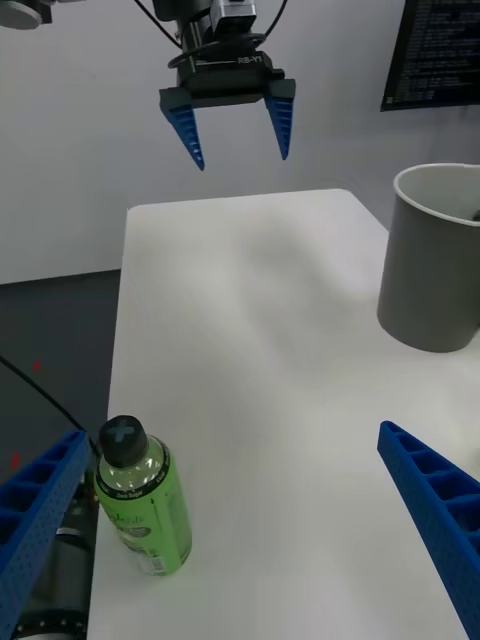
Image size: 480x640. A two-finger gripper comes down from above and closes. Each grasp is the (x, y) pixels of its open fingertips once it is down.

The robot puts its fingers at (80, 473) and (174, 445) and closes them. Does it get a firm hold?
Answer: Yes

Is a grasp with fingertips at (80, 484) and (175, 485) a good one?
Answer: No

